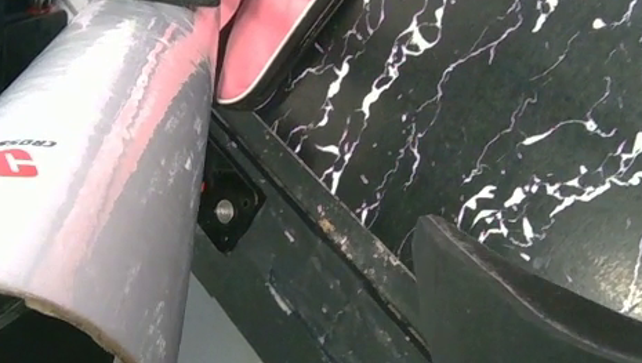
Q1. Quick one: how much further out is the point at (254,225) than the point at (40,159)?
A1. 39cm

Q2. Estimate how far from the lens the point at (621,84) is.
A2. 34cm

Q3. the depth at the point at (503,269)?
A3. 11cm

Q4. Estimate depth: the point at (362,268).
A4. 45cm

